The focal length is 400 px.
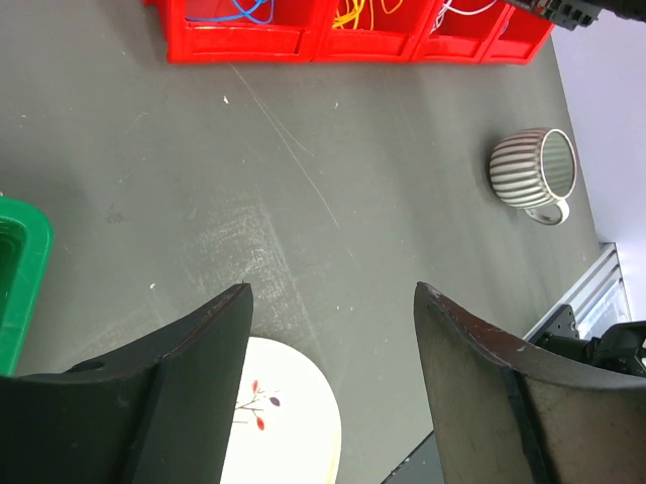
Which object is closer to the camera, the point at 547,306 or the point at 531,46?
the point at 531,46

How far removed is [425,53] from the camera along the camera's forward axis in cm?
40.8

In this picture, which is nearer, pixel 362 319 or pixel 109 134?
pixel 109 134

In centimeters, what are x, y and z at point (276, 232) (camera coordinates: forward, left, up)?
(34.6, 4.5, 0.9)

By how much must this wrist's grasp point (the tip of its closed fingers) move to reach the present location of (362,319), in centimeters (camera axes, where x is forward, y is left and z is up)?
(24.7, -3.4, -5.8)

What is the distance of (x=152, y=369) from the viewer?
72 millimetres

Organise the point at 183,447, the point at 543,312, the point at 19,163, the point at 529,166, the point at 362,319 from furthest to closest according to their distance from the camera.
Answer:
the point at 543,312
the point at 529,166
the point at 362,319
the point at 19,163
the point at 183,447

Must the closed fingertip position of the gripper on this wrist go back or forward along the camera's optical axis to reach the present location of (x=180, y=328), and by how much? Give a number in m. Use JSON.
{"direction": "back", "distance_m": 0.050}

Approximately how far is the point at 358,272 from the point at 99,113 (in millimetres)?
256

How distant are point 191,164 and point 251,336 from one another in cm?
14.7

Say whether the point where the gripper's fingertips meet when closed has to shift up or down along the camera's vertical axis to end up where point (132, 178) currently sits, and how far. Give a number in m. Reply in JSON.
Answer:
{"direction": "up", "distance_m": 0.065}

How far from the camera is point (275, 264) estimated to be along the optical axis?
13.56 inches

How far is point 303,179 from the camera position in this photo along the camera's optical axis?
363 mm

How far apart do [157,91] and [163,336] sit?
259 millimetres

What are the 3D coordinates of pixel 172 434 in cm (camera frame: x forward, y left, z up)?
(7.8, 3.1, -3.8)

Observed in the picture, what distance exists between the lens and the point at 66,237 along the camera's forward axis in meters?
0.26

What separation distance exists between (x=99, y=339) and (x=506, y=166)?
0.46 m

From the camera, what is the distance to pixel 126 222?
0.28 meters

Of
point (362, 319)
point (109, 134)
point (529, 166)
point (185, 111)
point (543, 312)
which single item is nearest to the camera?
point (109, 134)

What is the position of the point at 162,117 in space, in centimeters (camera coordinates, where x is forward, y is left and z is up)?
(29.6, 12.5, 9.4)

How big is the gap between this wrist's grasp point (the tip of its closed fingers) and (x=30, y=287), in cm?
16.0

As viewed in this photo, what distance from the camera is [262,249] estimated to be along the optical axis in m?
0.34

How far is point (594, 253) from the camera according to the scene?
692 millimetres

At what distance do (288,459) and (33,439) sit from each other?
0.33 metres

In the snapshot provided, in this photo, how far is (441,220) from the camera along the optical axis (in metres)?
0.47

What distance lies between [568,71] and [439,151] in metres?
0.38

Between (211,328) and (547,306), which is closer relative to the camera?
(211,328)
